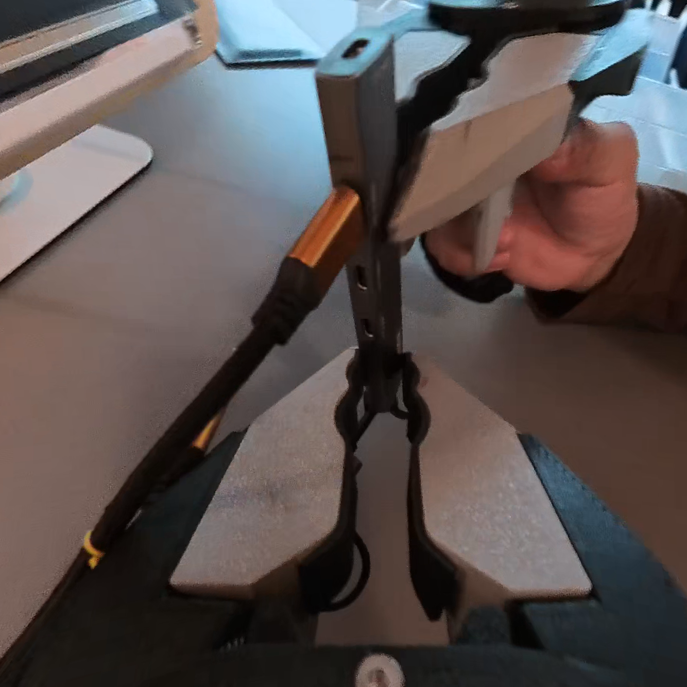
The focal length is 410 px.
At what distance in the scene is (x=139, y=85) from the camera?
0.805ft

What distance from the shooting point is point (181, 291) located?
26.8 cm

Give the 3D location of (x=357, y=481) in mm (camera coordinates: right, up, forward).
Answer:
(9, -70, 196)

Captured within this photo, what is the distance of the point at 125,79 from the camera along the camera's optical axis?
9.17 inches

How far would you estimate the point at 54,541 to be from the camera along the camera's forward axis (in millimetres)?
172

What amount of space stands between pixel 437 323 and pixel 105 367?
191 millimetres

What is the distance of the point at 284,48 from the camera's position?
0.505 metres

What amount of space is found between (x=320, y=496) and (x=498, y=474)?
3.6 centimetres

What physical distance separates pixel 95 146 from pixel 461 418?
0.365 meters

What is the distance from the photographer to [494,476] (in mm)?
78

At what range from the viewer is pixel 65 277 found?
0.266m

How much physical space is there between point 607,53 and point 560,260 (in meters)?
0.109

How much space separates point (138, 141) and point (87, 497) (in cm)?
28.3

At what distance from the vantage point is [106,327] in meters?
0.245

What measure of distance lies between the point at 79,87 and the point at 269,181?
0.154m

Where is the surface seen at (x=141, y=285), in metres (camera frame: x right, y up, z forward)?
(-0.117, 0.030, 0.268)

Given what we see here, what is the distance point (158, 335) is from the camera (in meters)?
0.244

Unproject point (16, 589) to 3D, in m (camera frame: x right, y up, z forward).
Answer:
(-0.122, -0.095, 0.160)
